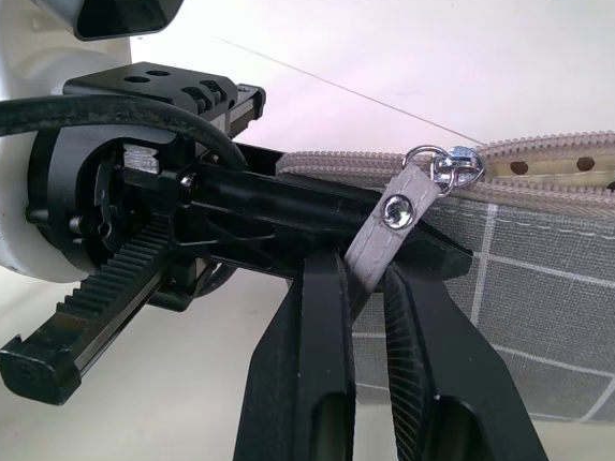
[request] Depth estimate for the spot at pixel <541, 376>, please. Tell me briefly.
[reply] In this image, the depth of the spot at pixel <541, 376> is roughly 13.2 cm.
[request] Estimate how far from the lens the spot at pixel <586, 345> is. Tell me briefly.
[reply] Along the camera's viewing axis, the spot at pixel <586, 345> is 12.3 cm out.
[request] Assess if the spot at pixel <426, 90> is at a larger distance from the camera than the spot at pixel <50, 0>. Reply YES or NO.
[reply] YES
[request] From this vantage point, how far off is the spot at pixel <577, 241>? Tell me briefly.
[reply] Relative to the camera, the spot at pixel <577, 241> sits at a depth of 10.2 cm.
